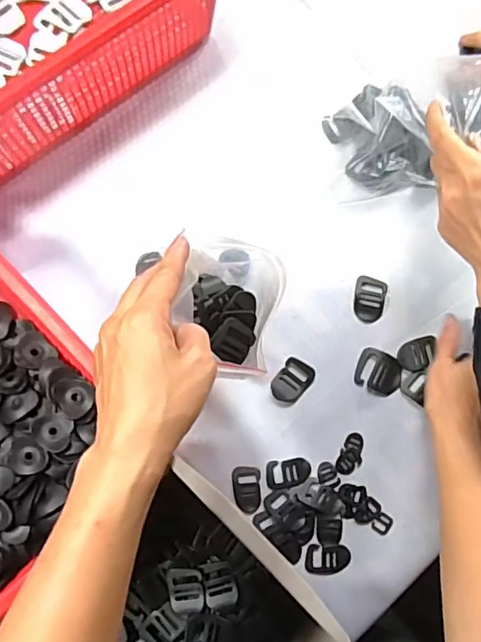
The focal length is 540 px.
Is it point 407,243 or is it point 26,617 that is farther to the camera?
point 407,243

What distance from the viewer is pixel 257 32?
0.58 metres

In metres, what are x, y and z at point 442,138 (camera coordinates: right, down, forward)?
(0.149, -0.130, 0.394)

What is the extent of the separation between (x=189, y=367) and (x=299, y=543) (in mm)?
263

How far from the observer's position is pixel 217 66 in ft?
1.90

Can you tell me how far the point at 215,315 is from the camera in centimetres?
43.8

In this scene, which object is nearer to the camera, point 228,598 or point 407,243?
point 228,598

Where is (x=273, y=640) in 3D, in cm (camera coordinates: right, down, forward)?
(2.9, 28.0, 43.8)

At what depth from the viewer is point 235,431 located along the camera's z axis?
49.9 centimetres

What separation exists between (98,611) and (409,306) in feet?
1.26

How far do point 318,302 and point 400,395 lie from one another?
0.12m

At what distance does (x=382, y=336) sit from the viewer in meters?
0.51

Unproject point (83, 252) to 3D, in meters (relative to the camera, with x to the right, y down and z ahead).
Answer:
(-0.144, -0.060, 0.539)

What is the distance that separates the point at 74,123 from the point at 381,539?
49.3 cm

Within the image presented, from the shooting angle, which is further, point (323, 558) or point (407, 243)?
point (407, 243)

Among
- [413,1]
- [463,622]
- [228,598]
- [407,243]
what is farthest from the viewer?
[413,1]

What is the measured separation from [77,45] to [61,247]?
6.59 inches

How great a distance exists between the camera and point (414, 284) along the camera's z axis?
20.71 inches

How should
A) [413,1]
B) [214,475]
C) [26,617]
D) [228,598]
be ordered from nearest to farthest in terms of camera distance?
[26,617] → [228,598] → [214,475] → [413,1]

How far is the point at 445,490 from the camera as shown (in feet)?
1.33

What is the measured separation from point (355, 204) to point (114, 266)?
9.61 inches

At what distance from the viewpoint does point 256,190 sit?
56.2 centimetres

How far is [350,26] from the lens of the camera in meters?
0.59
